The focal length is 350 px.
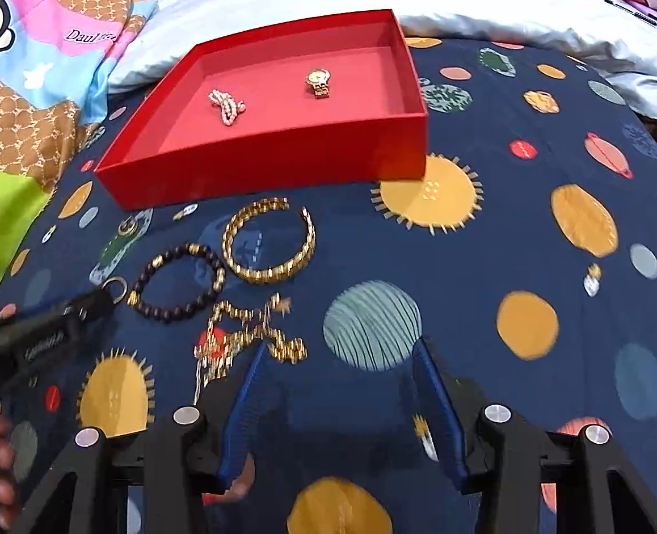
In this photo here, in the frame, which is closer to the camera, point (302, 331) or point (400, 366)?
point (400, 366)

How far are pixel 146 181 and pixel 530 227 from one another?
0.263 metres

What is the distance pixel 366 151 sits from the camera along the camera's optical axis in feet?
0.667

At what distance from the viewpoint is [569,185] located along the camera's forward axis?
0.200 meters

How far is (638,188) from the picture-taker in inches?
7.43

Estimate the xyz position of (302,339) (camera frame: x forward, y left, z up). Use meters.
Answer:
(0.178, 0.014, -0.037)

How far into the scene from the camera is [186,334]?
19.1cm

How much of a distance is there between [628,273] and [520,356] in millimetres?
99

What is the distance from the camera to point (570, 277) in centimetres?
16.6

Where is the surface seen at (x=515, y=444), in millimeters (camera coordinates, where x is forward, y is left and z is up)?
(62, -41, -39)

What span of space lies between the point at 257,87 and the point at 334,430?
33.3 centimetres

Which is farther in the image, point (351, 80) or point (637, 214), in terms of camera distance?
point (351, 80)

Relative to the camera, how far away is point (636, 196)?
185mm

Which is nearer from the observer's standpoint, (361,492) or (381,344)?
(361,492)

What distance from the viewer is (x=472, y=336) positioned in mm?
162

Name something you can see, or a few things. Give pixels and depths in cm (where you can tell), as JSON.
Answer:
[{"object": "chain", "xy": [247, 333]}, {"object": "tray", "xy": [270, 162], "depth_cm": 21.4}]

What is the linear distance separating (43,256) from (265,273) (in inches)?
10.01

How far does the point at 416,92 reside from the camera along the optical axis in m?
0.207
